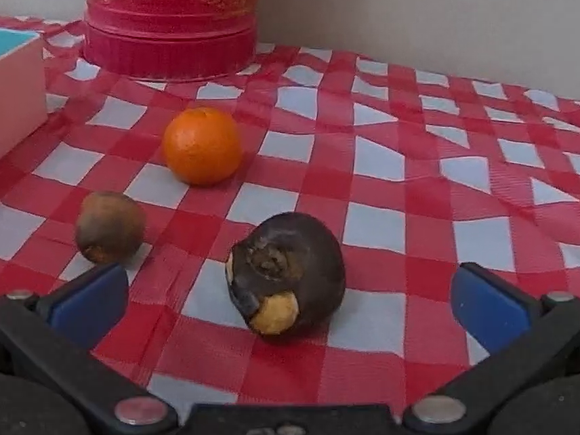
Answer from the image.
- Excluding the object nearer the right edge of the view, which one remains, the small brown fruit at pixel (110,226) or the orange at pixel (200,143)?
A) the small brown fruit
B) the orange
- A
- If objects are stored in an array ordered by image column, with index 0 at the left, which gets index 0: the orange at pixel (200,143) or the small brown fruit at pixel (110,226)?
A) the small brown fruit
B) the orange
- A
